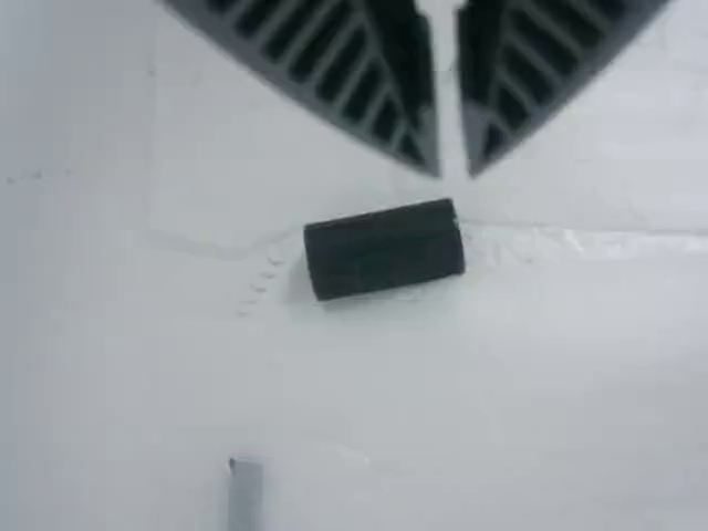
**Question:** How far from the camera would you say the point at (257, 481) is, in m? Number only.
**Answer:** 0.270

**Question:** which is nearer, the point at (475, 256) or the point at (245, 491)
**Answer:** point at (475, 256)

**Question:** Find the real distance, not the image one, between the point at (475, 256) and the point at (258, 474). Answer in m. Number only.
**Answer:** 0.162

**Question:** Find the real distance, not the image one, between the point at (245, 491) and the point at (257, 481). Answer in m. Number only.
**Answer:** 0.009

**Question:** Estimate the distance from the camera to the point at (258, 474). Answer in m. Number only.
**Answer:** 0.269

